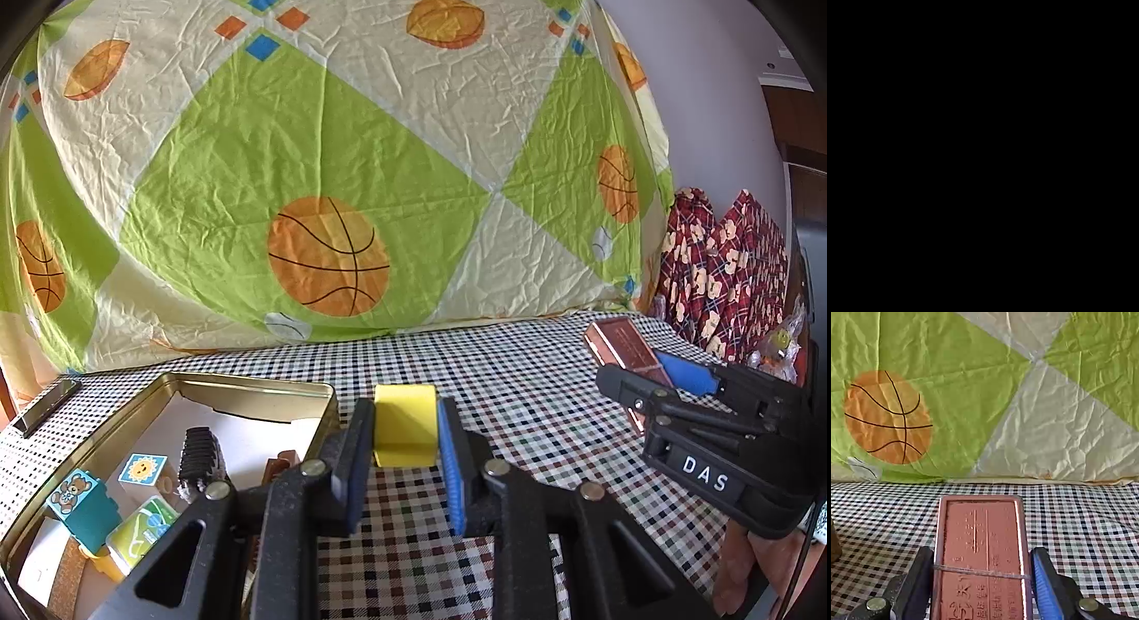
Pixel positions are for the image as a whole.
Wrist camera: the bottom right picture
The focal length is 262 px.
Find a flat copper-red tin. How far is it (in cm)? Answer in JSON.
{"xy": [980, 568], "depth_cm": 10.8}
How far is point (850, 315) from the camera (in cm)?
32.4
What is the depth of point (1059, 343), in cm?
34.6
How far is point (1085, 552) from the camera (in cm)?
27.7
